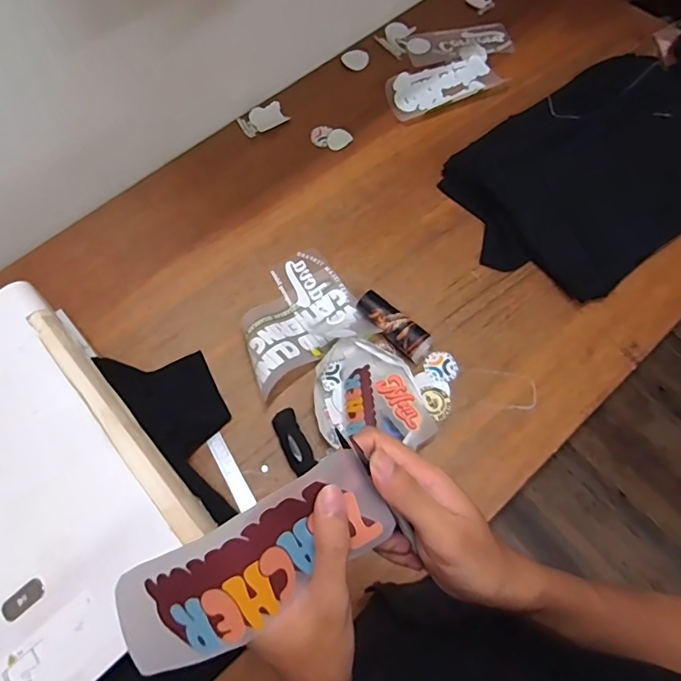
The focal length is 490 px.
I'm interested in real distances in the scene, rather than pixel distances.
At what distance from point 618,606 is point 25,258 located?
3.502ft

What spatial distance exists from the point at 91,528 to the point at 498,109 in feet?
3.506

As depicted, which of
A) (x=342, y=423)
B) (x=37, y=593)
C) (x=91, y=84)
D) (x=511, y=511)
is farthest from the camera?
(x=511, y=511)

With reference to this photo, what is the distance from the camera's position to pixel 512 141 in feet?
3.410

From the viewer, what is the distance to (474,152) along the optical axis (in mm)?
974

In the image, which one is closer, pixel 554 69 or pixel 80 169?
pixel 80 169

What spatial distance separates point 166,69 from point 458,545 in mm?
1029

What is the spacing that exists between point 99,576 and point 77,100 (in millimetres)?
826

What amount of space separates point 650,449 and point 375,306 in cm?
128.6

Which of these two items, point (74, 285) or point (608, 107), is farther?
point (608, 107)

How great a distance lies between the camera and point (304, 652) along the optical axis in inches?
10.56

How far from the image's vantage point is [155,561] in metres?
0.274

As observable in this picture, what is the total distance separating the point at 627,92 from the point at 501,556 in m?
1.063

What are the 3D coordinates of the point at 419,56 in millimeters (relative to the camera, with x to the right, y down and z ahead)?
(176, -652, 1127)

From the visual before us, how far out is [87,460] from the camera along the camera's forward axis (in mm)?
611

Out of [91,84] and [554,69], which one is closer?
[91,84]

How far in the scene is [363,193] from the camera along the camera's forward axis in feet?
3.215

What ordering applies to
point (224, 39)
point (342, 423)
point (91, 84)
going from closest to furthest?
point (342, 423) < point (91, 84) < point (224, 39)

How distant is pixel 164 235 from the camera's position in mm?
941

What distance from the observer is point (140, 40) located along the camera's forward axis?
0.893 metres

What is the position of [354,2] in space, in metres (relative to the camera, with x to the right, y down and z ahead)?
(0.031, -0.866, 1.238)

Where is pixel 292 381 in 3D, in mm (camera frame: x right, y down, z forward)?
(-85, 68, 820)

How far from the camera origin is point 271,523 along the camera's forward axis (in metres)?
0.268
